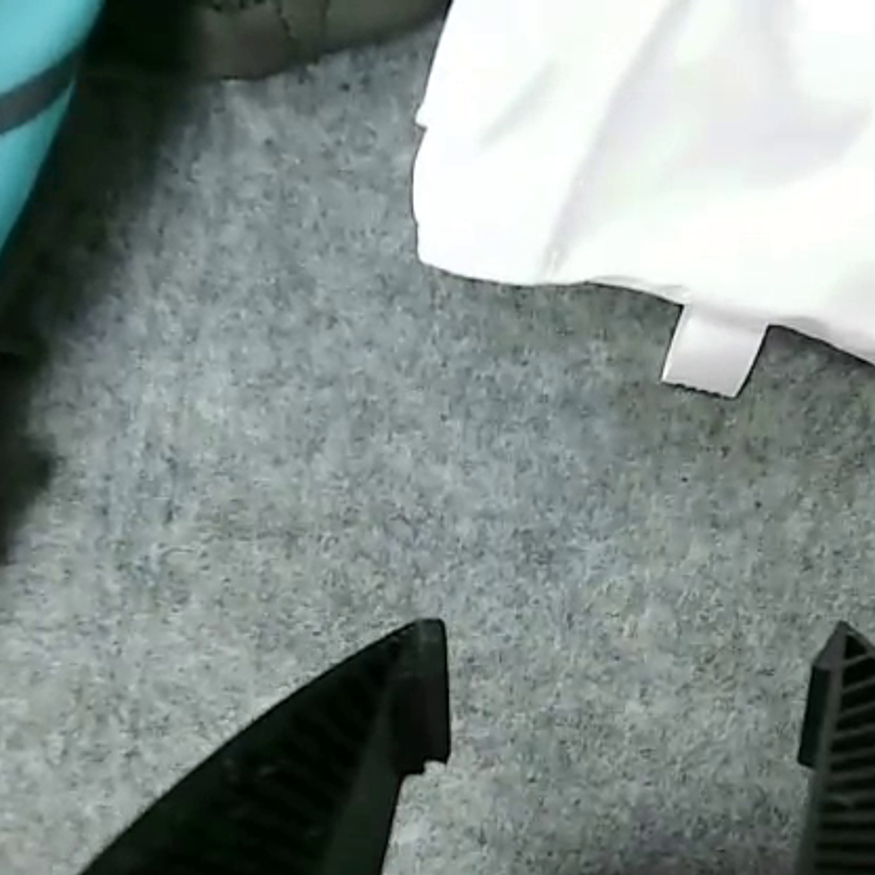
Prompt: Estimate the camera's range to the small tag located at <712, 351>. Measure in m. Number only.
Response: 0.171

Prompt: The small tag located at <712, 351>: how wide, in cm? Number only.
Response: 1.5

